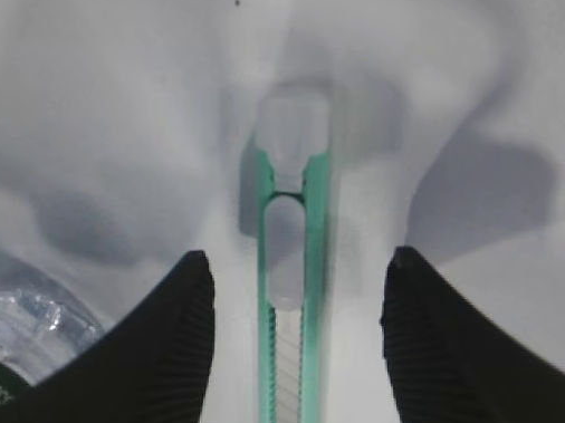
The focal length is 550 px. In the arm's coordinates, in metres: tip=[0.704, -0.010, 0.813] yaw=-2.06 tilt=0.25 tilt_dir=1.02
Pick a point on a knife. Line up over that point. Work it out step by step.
Knife: pixel (291, 295)
Spot straight below the gripper: (295, 259)
Error right in the image ~ -0.001 m
Error up in the image ~ -0.009 m
Image right, in the arm's axes = (cos(yaw), sin(yaw)) = (cos(-2.06), sin(-2.06)) = (-0.470, -0.883)
Image up, in the arm's axes = (-sin(yaw), cos(yaw)) = (0.883, -0.470)
Move = error right * image right + error up * image up = -0.001 * (-0.470, -0.883) + (-0.009) * (0.883, -0.470) = (-0.007, 0.005) m
Goal = tip + move = (0.704, -0.010) + (-0.007, 0.005) = (0.697, -0.005) m
Length of the move = sqrt((-0.007)**2 + 0.005**2) = 0.009 m
Already lined up (within 0.02 m)? 0.009 < 0.02, so yes
